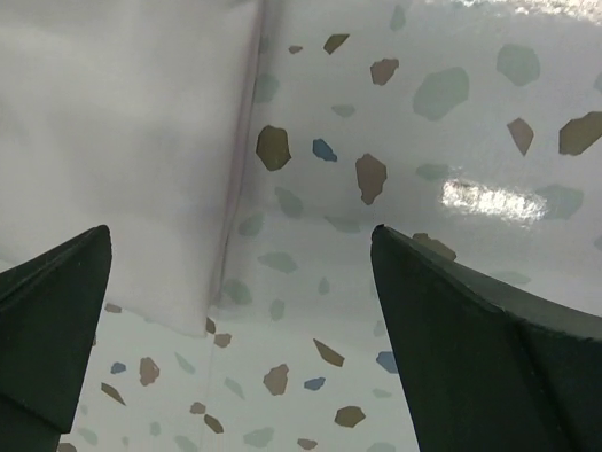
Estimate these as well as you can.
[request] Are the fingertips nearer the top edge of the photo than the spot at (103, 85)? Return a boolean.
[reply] false
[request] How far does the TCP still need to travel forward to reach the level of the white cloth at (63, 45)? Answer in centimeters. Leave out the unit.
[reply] 8.8
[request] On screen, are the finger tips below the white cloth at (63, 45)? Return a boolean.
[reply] true
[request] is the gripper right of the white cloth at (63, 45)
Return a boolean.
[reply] true
